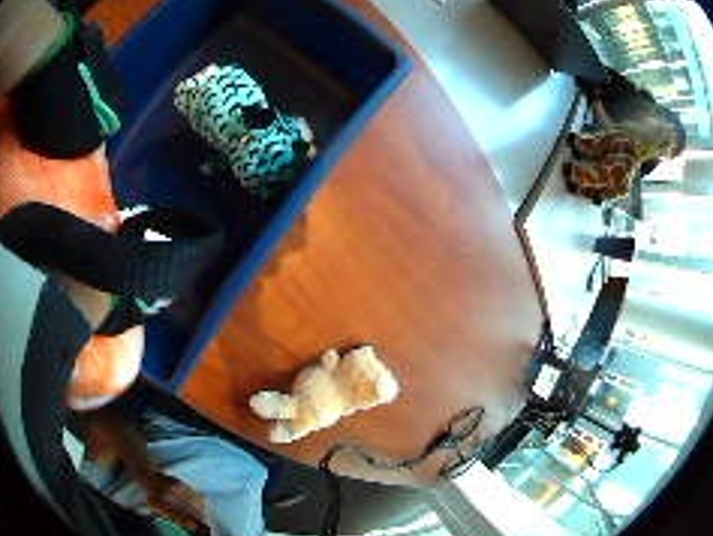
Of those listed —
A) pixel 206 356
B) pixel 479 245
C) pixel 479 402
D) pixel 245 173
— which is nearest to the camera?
pixel 245 173

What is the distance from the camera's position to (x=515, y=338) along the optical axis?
1.614ft

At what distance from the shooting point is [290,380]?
0.306 meters

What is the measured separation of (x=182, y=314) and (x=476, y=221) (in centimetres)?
43.9

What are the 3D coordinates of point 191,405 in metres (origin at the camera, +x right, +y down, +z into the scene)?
(-0.242, 0.220, 0.268)

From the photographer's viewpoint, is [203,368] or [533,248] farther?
[533,248]

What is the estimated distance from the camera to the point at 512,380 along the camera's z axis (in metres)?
0.564

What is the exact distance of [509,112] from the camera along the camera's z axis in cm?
33.9

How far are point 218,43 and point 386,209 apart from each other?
0.985 feet

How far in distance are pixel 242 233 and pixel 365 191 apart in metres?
0.153

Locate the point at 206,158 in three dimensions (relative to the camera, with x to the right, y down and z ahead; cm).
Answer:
(-16.0, -11.0, 19.0)

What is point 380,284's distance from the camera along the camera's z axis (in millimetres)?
309

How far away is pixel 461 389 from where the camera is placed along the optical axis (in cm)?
46.2

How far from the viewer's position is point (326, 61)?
7.42 inches

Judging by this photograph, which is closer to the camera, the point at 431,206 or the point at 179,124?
the point at 179,124

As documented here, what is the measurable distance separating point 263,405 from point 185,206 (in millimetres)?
236

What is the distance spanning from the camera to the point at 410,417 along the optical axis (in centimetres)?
42.7

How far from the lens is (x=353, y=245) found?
0.280m

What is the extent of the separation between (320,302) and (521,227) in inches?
15.49

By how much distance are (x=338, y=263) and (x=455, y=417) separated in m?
0.518

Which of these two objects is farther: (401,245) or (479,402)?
(479,402)

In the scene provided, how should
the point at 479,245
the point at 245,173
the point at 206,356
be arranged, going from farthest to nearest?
1. the point at 479,245
2. the point at 206,356
3. the point at 245,173

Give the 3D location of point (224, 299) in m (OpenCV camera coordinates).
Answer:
(-0.099, 0.027, 0.158)
